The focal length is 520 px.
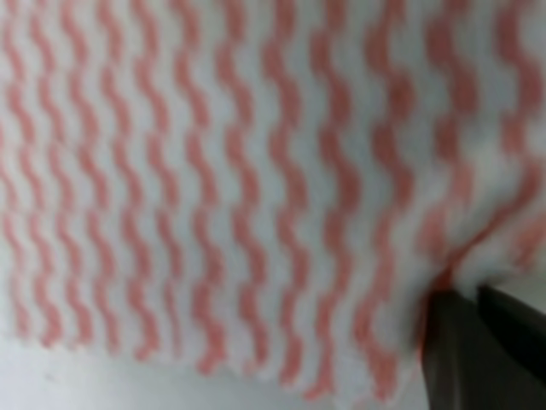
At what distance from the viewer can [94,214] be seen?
175mm

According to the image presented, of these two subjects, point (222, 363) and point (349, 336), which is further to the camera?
point (222, 363)

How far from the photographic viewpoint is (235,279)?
0.513 feet

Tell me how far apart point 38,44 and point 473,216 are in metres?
0.147

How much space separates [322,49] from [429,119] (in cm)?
3.3

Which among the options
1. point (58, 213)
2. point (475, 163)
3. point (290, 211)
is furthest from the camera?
point (58, 213)

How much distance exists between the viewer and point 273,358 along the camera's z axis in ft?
0.503

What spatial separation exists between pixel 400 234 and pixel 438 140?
0.082 ft

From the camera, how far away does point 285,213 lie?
0.480ft

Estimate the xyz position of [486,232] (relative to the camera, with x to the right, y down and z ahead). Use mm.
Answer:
(54, 3, 126)

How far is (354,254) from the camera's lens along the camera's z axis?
0.140 metres

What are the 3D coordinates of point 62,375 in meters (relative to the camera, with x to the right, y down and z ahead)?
(-0.074, 0.057, 0.193)

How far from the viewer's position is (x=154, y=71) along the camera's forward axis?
156mm

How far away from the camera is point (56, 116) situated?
177mm

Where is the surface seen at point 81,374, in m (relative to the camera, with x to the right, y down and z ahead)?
(-0.066, 0.056, 0.189)

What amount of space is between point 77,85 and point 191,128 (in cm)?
4.6

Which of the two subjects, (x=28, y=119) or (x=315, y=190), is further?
(x=28, y=119)

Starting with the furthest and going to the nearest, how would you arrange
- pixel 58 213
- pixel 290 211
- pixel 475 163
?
pixel 58 213 > pixel 290 211 > pixel 475 163

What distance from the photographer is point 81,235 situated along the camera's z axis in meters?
0.179

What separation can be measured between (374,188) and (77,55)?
10.5cm

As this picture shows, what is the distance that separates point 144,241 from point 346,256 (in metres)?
0.067

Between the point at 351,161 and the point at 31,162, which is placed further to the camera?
the point at 31,162

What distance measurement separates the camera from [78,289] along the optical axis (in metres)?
0.183
